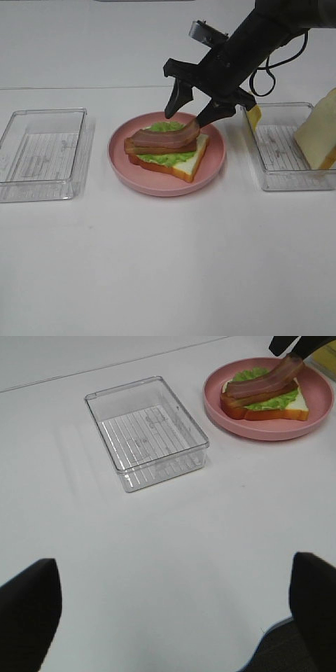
1. Which object has the greater depth, the plate seen at (270, 432) or the point at (21, 389)?
The point at (21, 389)
2. Please determine whether the point at (298, 584) is closer to the camera than the point at (279, 596). True or false?
True
3. I'm checking: the point at (162, 556) further than 30 inches from the camera? True or false?
False
4. Find how much deeper the point at (71, 441) is than the point at (208, 610) in this image. Report lengths in inches. A rough figure will do.
About 7 inches
5. How far is the point at (298, 584) away from the plate seen at (270, 432) (inches)? A rough figure will do.
About 17 inches
6. Tell me if the point at (320, 661) is beyond 2 inches from the camera. True or false?
True
7. How far is the point at (21, 389) from the point at (208, 610) (inches)? A rough figure will do.
About 21 inches
